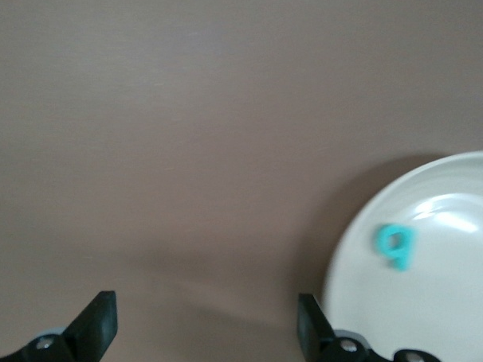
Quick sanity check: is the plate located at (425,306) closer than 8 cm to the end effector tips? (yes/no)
no
